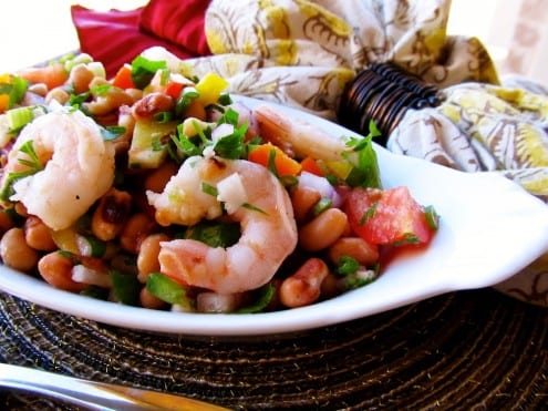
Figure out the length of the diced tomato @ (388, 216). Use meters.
~0.031 m

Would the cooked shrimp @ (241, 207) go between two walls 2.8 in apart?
yes

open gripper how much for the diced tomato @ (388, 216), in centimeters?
~2.0 cm

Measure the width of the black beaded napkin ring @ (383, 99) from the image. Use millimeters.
~33 mm

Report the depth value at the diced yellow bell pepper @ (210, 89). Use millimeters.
~335 mm

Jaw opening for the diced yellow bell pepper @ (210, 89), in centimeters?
~1.2 cm

